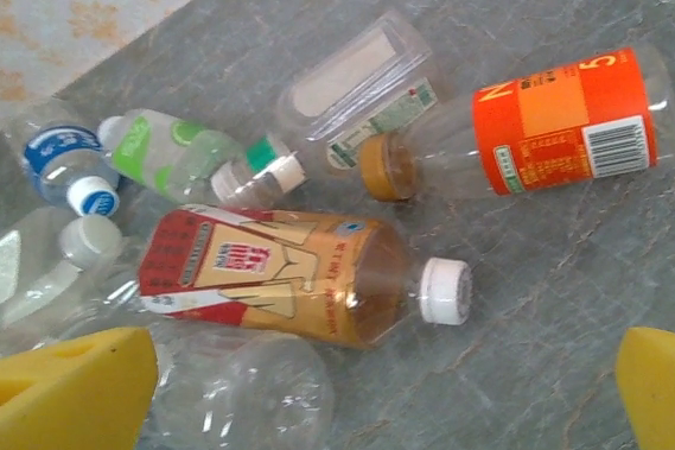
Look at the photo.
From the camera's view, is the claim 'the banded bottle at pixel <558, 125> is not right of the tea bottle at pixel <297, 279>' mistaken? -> Yes.
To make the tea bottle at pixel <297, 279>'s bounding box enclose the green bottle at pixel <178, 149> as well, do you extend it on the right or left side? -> Left.
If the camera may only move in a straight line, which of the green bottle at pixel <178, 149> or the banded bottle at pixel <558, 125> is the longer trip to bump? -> The green bottle.
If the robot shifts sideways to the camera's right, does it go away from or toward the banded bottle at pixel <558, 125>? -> Toward.
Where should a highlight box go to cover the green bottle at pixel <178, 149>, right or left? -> Left.
